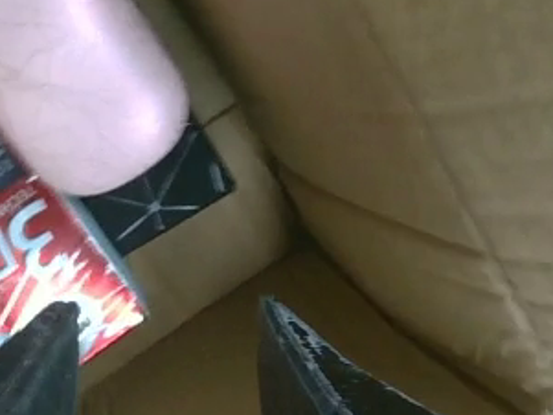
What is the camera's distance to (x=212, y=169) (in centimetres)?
28.9

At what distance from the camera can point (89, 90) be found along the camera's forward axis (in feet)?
0.75

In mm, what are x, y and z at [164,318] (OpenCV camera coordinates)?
(-53, 52, 336)

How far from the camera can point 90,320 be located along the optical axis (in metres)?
0.28

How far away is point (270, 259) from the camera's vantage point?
1.109 feet

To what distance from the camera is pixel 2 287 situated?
0.27 meters

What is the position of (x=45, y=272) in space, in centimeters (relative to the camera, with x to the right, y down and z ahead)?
(-9.0, 2.5, 27.3)

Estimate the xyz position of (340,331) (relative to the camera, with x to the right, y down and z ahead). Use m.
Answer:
(0.023, 0.047, 0.278)

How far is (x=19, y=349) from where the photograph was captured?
108 mm

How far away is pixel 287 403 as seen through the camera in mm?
110

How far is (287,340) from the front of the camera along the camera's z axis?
0.12m

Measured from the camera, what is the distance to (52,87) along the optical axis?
226mm

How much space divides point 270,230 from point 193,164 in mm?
62

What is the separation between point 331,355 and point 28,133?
158 mm
